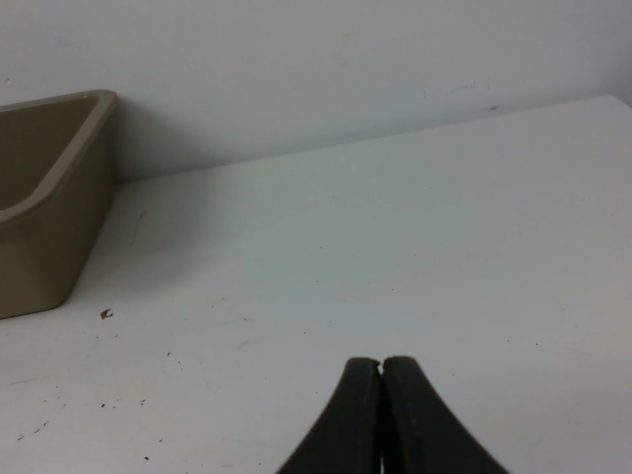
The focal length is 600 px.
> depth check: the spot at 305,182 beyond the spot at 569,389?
yes
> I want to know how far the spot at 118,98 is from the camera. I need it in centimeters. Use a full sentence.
The spot at 118,98 has a depth from the camera of 56.1 cm.
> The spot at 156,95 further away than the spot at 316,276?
yes
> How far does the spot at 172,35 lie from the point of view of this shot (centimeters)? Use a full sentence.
The photo places the spot at 172,35 at a depth of 53.1 cm.
